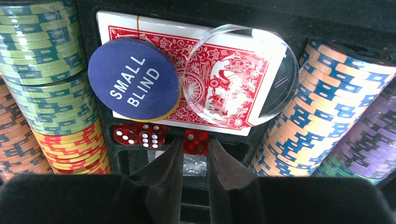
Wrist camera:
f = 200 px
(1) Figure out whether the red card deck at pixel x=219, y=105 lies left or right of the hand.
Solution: Right
